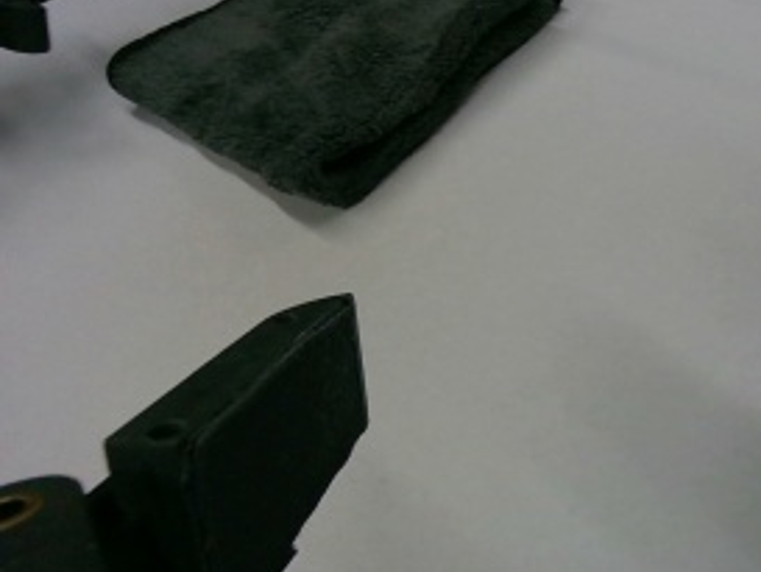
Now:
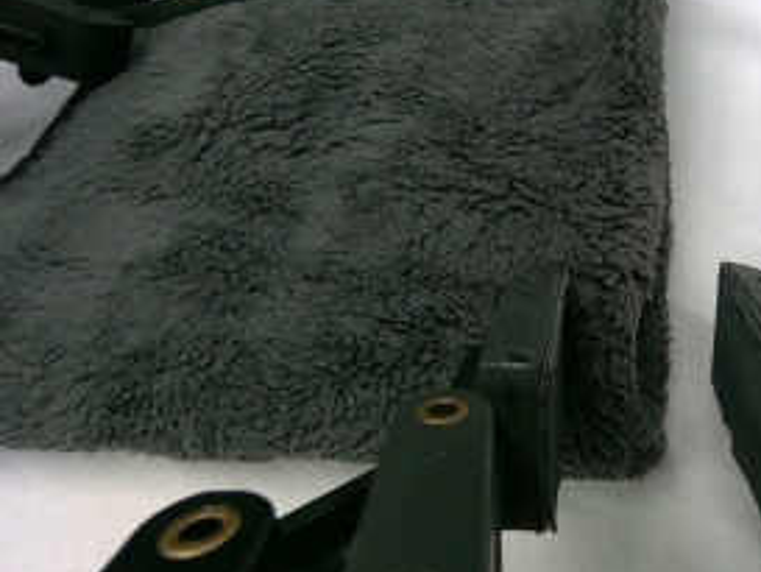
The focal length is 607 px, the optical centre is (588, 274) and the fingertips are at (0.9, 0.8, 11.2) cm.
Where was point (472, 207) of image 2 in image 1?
[372, 94]
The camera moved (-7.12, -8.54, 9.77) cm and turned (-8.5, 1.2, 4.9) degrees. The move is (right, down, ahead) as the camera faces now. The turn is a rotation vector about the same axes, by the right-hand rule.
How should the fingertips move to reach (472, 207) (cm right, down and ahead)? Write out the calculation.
Same point in image 1: (372, 94)
Lens distortion: small
With the camera's turn undone = (372, 94) rotated by (8.5, -1.2, -4.9) degrees = (325, 10)
Disparity in y = 10 − 207 = -197 px
Pixels from centre = 10 − 274 = -264 px
Depth = (focal length × move down − pixels from centre × move ahead) / disparity = (607 × (-8.54) − (-264) × 9.77) / (-197) = (-5183.78 − (-2579.28)) / (-197) = -2604.5 / (-197) = 13.2 cm
Right of the camera = (x − centre x) × depth / focal length = (472 − 588) × 13.2 / 607 = -2.5 cm
Down from the camera = (y − centre y) × depth / focal length = (207 − 274) × 13.2 / 607 = -1.5 cm
Offset = (right, down, depth) − fingertips = (-2.5, -1.5, 13.2) − (0.9, 0.8, 11.2) = (-3.4, -2.3, 2.0) cm
Between the fingers? no
